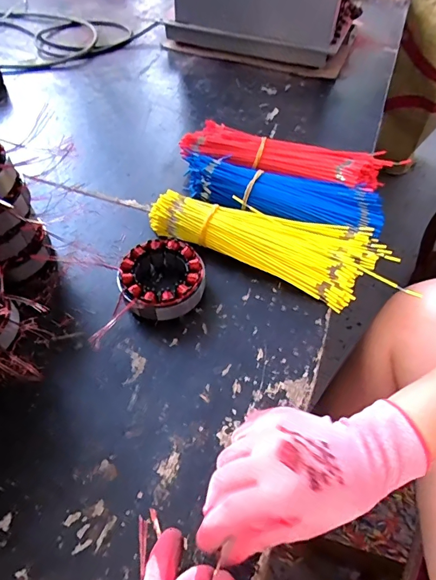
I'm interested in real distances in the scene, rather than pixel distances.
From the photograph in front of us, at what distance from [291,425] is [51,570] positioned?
0.671 feet

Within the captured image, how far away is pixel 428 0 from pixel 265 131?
27.67 inches

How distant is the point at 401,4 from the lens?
0.957 m

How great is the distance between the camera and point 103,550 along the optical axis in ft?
1.002

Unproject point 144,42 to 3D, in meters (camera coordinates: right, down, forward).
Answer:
(-0.150, -0.505, 0.844)

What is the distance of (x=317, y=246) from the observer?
450 millimetres

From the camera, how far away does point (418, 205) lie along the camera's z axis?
132.8 centimetres

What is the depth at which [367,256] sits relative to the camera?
0.445m

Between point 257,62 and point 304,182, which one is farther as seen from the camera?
point 257,62

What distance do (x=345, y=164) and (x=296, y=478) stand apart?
410mm

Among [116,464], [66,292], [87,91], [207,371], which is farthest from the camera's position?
[87,91]

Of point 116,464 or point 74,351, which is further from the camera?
point 74,351

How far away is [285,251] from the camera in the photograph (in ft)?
1.468

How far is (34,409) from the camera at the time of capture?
0.373 m

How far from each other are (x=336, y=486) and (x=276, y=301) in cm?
22.3

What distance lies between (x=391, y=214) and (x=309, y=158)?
0.911 metres

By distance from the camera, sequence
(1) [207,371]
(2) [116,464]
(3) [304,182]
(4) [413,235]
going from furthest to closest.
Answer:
(4) [413,235], (3) [304,182], (1) [207,371], (2) [116,464]

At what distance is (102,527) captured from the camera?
31.5 centimetres

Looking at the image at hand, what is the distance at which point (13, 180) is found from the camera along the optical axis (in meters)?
0.375

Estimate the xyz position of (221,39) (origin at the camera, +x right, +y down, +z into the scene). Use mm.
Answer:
(7, -469, 776)

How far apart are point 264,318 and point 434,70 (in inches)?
40.98

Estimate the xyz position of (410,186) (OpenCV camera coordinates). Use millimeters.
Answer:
(604, -325, 1302)
